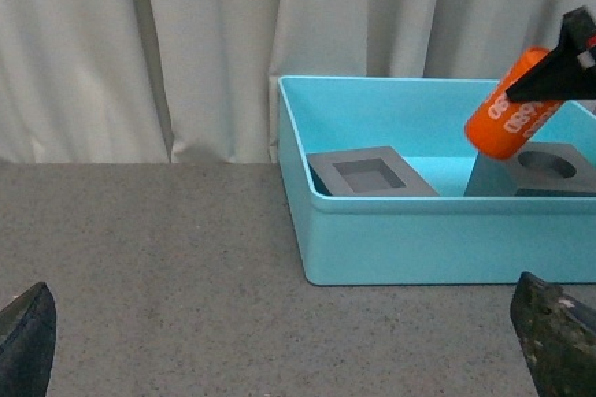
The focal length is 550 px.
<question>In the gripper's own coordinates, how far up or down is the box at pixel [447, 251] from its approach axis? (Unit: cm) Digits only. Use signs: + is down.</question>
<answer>20.2</answer>
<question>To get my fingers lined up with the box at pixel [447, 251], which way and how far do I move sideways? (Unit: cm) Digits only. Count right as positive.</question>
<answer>17.7</answer>
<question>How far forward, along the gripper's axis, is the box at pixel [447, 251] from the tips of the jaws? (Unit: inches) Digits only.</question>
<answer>11.6</answer>
